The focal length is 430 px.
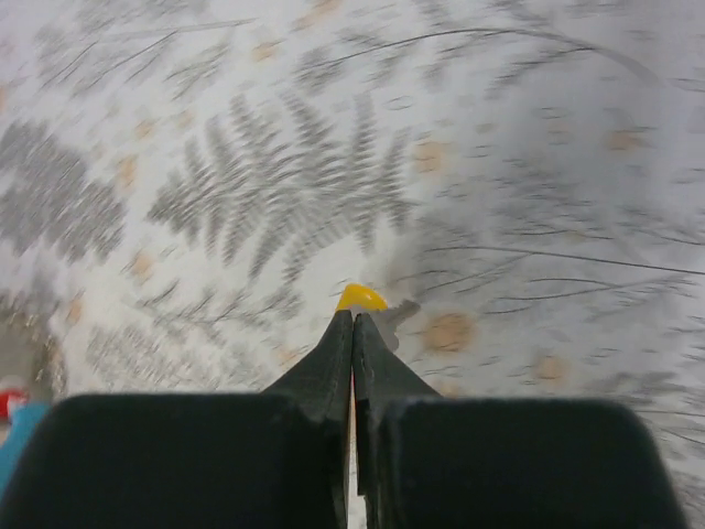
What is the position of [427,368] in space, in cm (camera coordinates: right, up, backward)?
(3.3, -4.6, -19.8)

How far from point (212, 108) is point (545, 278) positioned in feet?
0.632

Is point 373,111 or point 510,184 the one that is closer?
point 510,184

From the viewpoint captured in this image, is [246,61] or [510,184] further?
[246,61]

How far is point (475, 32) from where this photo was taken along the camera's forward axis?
0.622 feet

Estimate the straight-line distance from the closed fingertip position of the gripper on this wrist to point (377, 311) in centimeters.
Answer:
5.5

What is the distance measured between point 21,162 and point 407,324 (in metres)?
0.283

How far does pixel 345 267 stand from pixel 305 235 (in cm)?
2.7

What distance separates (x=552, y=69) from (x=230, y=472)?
0.200 metres

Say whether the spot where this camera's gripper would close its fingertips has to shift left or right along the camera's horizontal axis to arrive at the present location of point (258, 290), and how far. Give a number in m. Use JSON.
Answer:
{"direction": "left", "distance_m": 0.051}

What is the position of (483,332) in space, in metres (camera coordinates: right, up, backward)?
(0.056, -0.028, -0.190)

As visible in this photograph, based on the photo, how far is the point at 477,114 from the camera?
0.190 meters

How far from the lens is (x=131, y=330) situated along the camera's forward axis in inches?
10.12

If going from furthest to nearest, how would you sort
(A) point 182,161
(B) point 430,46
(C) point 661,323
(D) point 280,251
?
(A) point 182,161, (D) point 280,251, (B) point 430,46, (C) point 661,323

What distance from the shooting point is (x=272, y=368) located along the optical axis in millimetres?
225

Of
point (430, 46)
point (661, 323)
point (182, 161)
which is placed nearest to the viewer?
point (661, 323)

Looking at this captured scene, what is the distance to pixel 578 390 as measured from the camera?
17.7 centimetres

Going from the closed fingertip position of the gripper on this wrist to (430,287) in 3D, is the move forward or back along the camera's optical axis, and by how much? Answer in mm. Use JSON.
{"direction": "forward", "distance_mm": 48}

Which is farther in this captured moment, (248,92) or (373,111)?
(248,92)

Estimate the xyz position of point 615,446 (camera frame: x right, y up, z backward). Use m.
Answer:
(0.019, -0.013, -0.032)

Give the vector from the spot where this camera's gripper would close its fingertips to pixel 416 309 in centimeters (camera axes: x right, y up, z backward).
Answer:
(2.9, 0.0, -5.0)

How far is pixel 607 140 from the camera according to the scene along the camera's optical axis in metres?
0.173

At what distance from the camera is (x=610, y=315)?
17.3 cm

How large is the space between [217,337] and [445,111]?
0.165 m

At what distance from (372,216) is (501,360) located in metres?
0.088

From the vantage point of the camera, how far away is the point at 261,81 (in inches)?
8.91

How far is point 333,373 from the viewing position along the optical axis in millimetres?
91
